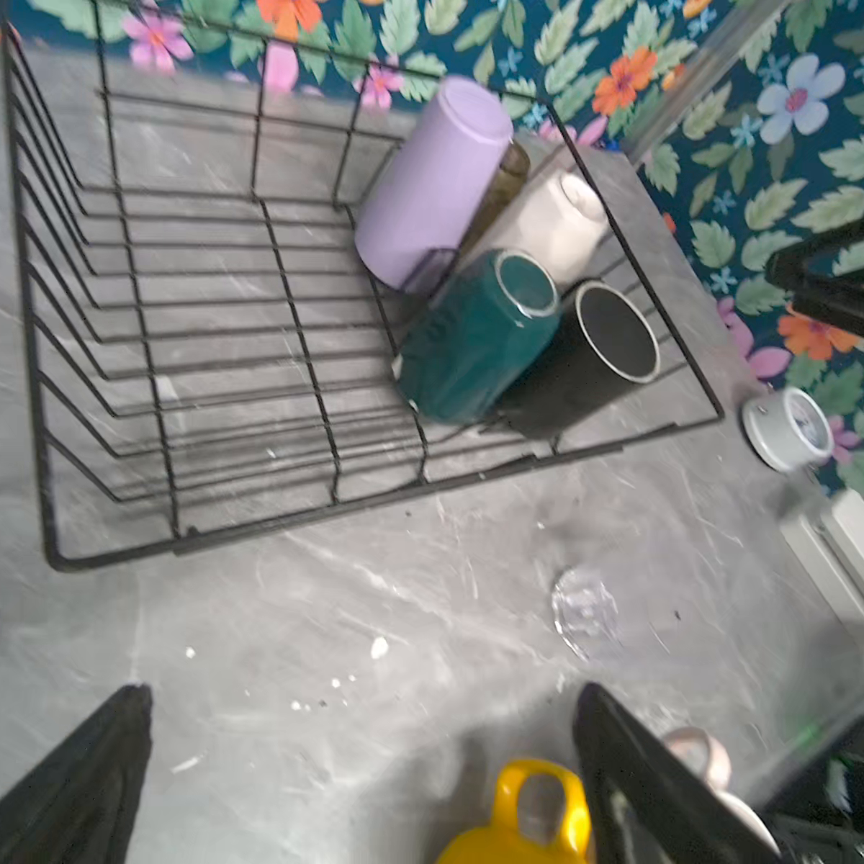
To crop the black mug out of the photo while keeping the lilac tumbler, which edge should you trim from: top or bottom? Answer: bottom
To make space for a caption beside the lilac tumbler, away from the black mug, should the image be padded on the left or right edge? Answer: left
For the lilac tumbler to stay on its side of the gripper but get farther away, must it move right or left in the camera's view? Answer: right
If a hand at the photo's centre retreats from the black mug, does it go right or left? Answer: left
